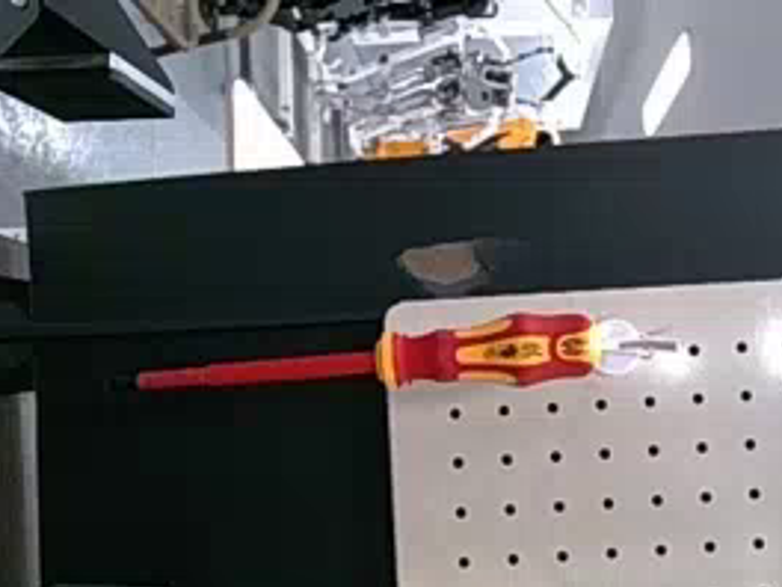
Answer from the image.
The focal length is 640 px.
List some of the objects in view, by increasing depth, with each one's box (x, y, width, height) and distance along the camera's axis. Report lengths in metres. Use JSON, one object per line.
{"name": "red yellow screwdriver", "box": [136, 314, 542, 77], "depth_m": 0.295}
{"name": "white plastic hook", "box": [595, 320, 86, 57], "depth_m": 0.348}
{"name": "pile of metal parts", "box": [314, 18, 261, 142], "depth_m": 3.595}

